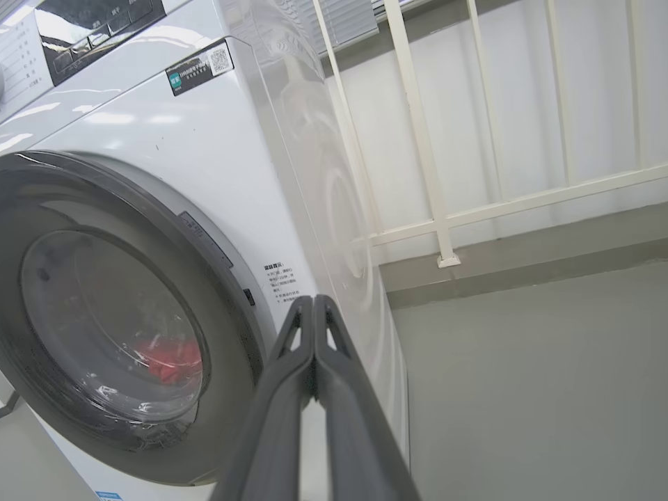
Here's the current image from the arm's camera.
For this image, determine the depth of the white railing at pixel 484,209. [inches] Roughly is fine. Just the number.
49
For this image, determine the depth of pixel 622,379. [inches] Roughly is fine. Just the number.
27
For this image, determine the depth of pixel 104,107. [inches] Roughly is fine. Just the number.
13
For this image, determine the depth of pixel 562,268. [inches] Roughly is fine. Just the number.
43
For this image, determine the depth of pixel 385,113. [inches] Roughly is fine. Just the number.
48
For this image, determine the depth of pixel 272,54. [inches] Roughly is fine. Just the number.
15
